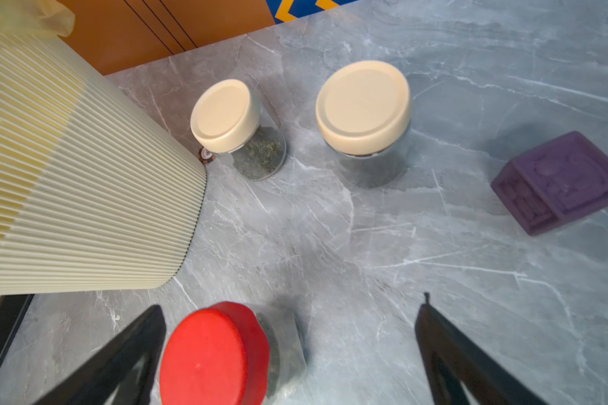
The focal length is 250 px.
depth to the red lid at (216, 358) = 0.161 m.
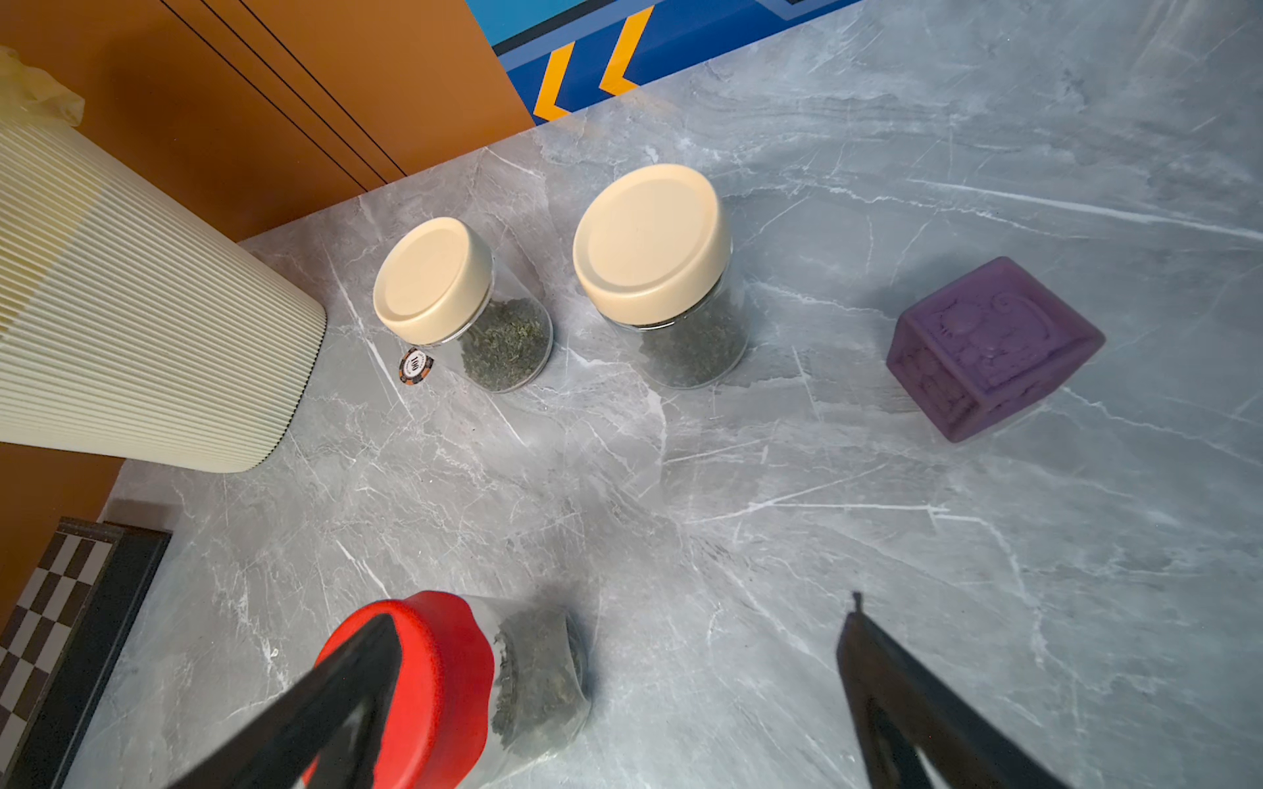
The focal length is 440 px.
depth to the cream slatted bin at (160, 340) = 0.375 m.
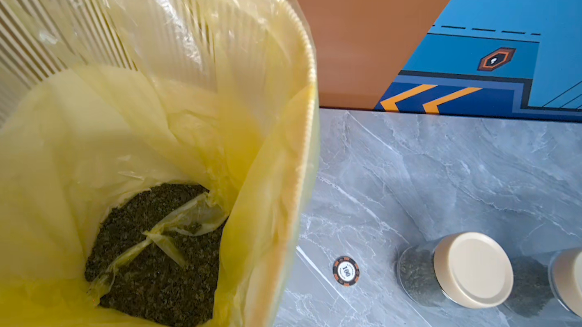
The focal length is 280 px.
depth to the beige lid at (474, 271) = 0.318 m.
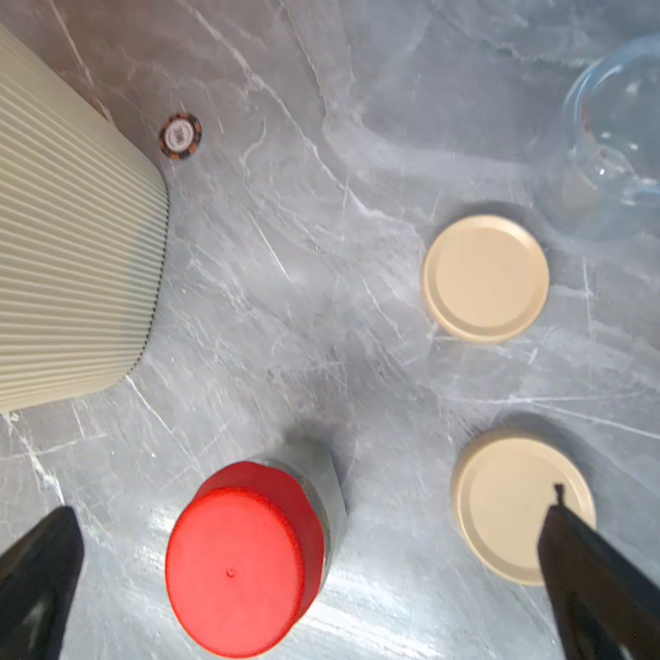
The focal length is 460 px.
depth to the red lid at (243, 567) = 0.202 m.
